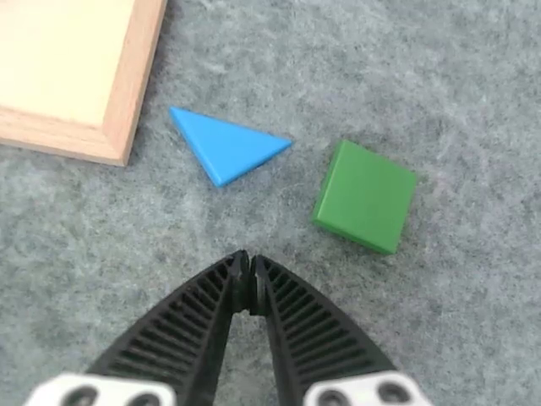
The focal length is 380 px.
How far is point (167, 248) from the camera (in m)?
0.14
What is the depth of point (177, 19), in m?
0.16
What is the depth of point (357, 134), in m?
0.17
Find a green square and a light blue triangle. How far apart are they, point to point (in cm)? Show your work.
Green square: pixel (365, 194), depth ~ 15.2 cm
Light blue triangle: pixel (226, 148), depth ~ 14.4 cm
Gap across the image ~ 5.7 cm
Depth gap = 15.2 - 14.4 = 0.8 cm
Straight-line distance = sqrt(gap across the image**2 + depth gap**2) = sqrt(5.7**2 + 0.8**2) = 5.8 cm
